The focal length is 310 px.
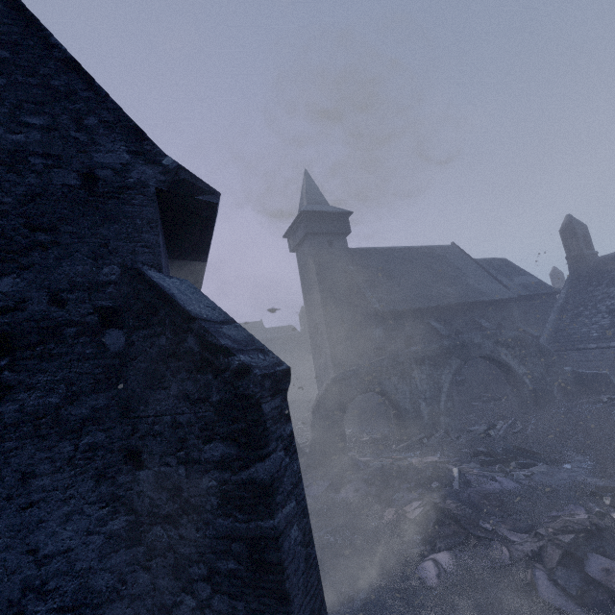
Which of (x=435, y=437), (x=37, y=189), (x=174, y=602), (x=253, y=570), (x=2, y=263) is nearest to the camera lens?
(x=253, y=570)

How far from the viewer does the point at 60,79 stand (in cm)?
340

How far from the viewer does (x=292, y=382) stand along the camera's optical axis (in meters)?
40.2

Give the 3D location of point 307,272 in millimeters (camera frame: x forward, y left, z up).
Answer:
(23328, -36, 2661)

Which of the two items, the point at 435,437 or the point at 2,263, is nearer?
the point at 2,263

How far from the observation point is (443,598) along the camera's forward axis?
18.0ft

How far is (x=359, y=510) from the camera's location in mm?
9086

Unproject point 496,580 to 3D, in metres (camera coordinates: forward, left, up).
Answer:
(5.86, -3.60, -5.21)

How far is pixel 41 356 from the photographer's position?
112 inches

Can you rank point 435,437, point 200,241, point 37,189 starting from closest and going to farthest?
point 37,189, point 200,241, point 435,437

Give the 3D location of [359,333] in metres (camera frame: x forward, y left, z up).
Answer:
(21.80, -3.71, -1.87)

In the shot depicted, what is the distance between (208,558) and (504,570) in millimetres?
6731

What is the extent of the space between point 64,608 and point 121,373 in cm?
192

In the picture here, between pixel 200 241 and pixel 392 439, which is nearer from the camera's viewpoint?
pixel 200 241

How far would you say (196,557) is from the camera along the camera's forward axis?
2605 mm

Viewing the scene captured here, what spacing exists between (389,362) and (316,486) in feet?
21.5

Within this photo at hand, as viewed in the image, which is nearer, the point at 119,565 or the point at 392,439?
the point at 119,565

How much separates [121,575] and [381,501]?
346 inches

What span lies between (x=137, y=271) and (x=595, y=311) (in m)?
27.9

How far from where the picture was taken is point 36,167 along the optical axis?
3.14 m

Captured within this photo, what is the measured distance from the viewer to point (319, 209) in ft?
74.7

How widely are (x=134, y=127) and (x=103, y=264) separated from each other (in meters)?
1.69

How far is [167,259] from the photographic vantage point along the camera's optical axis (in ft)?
17.0
